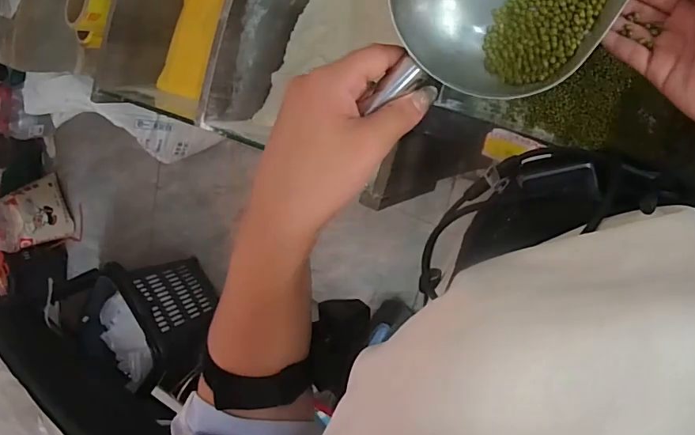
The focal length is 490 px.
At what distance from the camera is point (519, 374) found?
14.5 centimetres

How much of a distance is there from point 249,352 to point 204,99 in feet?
1.533

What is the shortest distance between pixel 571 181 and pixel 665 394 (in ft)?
0.631

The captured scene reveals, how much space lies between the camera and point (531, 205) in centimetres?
30.8

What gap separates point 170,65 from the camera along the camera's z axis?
2.918 feet

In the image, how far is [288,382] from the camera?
11.46 inches

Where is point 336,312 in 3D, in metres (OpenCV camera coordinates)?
(-0.008, 0.064, 0.331)

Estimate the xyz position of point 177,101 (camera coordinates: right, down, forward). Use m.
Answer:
(-0.335, -0.218, 0.883)

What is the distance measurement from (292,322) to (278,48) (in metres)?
0.569

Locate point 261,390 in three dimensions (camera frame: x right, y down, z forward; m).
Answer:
(-0.057, 0.104, 0.286)

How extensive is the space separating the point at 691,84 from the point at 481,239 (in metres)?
0.178

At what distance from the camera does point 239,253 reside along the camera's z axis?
266 mm

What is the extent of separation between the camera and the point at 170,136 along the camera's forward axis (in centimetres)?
149.3

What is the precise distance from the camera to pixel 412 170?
1.954 ft

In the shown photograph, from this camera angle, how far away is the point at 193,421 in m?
0.294

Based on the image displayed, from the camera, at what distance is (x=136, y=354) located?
5.180ft
